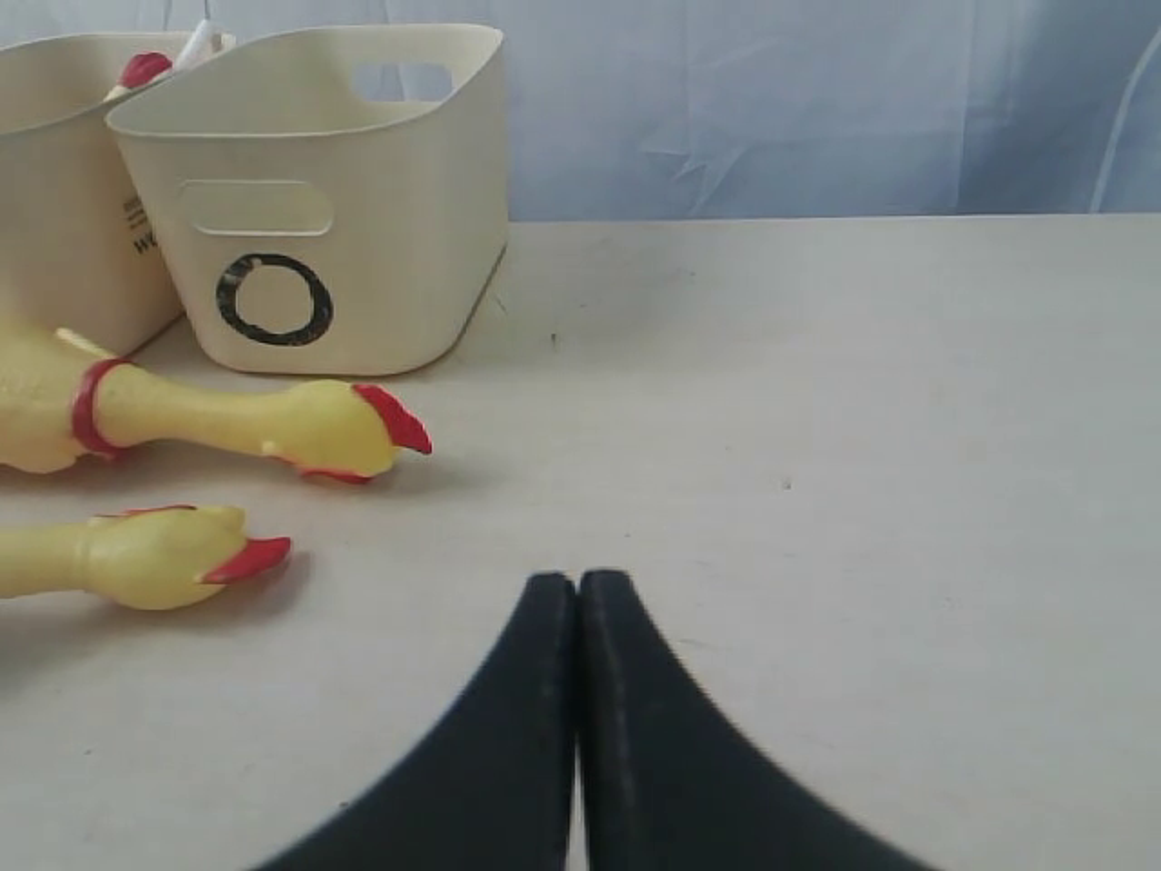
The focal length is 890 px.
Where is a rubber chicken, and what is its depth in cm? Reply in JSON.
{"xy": [171, 557], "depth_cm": 34.5}
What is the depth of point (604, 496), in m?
0.414
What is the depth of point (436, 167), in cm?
45.8
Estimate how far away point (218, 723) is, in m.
0.321
